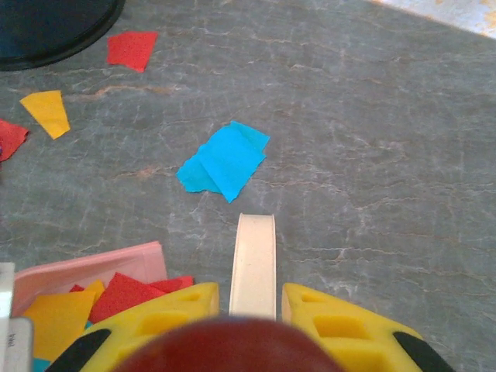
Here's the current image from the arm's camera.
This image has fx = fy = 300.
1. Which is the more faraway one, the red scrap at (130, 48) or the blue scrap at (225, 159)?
red scrap
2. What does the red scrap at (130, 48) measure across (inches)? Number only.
2.1
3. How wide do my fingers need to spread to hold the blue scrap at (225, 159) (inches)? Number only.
2.3
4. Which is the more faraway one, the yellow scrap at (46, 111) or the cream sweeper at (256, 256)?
yellow scrap
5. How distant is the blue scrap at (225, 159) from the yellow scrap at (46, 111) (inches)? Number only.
7.7
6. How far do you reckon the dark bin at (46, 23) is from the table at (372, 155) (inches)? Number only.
14.8
